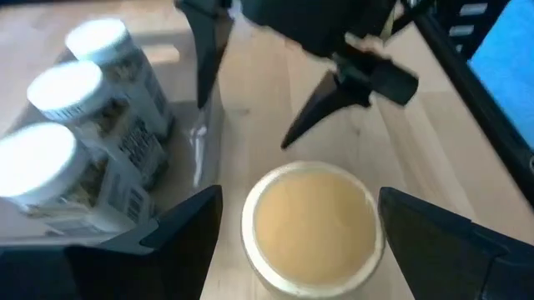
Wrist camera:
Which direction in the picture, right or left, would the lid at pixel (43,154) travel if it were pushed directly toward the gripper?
right
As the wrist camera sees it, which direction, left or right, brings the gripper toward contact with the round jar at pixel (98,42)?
left
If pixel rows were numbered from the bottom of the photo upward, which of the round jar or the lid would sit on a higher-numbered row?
the round jar
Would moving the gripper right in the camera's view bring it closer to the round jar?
no
